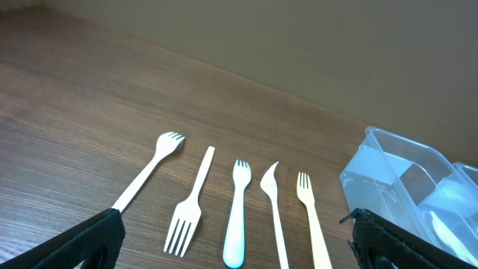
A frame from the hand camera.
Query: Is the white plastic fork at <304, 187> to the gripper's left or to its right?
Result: Right
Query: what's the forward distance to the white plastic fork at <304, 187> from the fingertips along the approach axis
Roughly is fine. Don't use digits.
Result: Two hundred eighteen millimetres
